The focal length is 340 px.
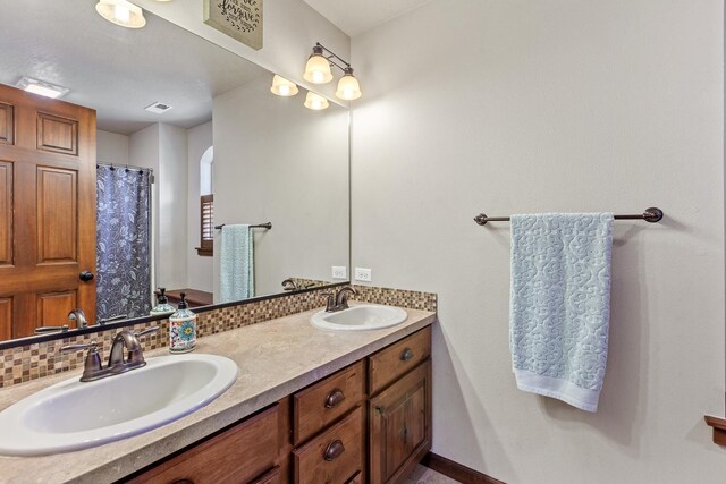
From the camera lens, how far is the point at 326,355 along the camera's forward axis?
1.20 metres

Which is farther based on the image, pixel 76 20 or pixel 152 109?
pixel 152 109

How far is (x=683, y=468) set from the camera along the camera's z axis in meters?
1.24

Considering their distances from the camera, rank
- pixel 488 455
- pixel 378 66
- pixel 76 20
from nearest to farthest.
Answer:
pixel 76 20
pixel 488 455
pixel 378 66

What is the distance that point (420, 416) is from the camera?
67.5 inches

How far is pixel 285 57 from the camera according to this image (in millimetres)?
1774

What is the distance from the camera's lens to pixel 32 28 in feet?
3.36

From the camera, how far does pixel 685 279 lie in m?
1.23

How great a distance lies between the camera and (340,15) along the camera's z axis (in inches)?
77.0

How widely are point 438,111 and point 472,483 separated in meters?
1.91

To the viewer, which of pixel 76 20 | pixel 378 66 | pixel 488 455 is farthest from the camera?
pixel 378 66

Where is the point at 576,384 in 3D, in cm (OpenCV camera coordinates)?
(84, 56, 133)

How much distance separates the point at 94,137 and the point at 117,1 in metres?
0.49

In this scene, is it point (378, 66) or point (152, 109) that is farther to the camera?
point (378, 66)

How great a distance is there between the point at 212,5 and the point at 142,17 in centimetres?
29

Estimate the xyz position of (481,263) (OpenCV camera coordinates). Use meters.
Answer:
(0.58, 0.11, 1.66)

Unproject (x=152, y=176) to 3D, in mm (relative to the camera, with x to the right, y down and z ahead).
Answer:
(-830, -260, 1332)

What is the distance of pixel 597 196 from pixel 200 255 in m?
1.70

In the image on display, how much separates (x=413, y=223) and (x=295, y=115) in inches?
36.7

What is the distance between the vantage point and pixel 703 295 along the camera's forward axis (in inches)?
47.5

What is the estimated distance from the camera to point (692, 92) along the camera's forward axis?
122 centimetres

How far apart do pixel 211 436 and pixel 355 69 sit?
2.08 m
